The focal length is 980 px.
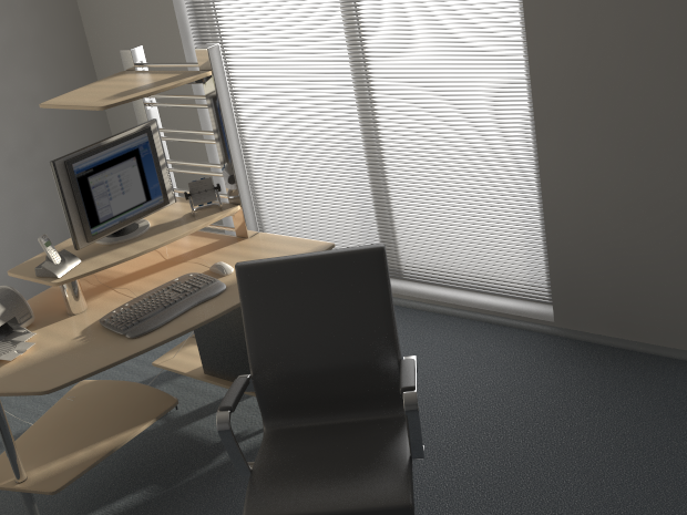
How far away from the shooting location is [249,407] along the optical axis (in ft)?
14.3

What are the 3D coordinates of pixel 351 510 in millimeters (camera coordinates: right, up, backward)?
(20, -701, -2770)

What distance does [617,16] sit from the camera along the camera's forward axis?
373 centimetres

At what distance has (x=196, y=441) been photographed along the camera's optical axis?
4.16 metres

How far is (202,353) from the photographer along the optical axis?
4340 mm

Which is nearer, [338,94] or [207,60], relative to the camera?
[207,60]

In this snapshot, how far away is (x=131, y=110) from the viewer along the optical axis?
566cm

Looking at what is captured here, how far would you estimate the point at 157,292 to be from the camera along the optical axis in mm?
3752

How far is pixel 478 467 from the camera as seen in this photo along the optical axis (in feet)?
12.2

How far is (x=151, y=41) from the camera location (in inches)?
209

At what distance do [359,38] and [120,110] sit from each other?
71.6 inches

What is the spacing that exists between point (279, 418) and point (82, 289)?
1.19m

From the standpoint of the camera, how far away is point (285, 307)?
10.3ft

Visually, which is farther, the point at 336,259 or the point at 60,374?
the point at 60,374

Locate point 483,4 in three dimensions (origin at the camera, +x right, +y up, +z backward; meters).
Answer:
(0.60, 1.08, -4.24)

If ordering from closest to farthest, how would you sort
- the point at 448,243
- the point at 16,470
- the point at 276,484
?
1. the point at 276,484
2. the point at 16,470
3. the point at 448,243

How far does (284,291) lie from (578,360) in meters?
1.68

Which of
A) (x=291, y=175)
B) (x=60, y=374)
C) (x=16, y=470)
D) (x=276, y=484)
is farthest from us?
(x=291, y=175)

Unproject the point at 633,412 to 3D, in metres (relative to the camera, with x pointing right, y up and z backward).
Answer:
(1.10, -0.59, -3.89)

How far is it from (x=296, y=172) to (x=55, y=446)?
6.64 ft

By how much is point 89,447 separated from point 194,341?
106cm

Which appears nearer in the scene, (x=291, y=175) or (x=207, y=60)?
(x=207, y=60)

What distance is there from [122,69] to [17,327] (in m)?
2.32
